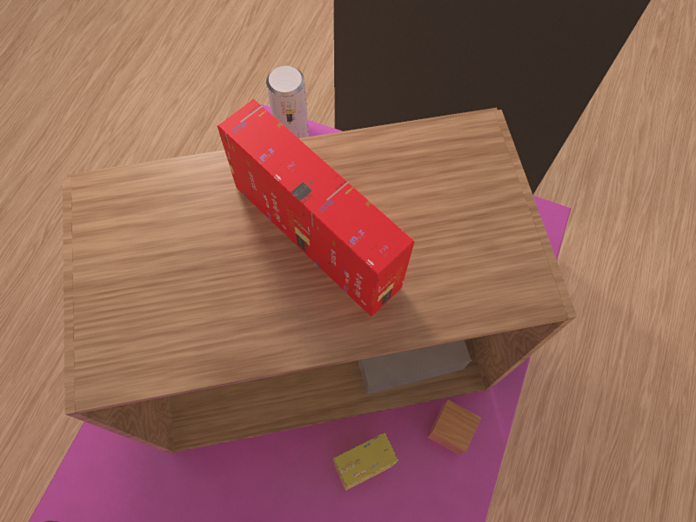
Q1. How far is the block at (454, 427) from where the picture was taken (cm)? Leave out the unit.
A1. 71.8

Q2. Of the can at (289, 99) and the box at (316, 207), which has the smaller depth?
A2. box

Q3. In this picture, how far from the camera is point (153, 93) (cm)? Leave out the unit.
A3. 182.0

Q4. Measure how far the can at (289, 99) and the block at (454, 427) are from each other. Answer in cm. Leave out the unit.
A4. 48.1

Q5. Less than 300 cm between the lens and point (665, 239)? Yes or no?
A5. yes

Q6. Give the depth of point (225, 175) relative to the camera. Answer in cm. Leave out the unit.
A6. 54.5

Q7. distance from camera to point (587, 279) (cm)? Leave out the unit.
A7. 159.7

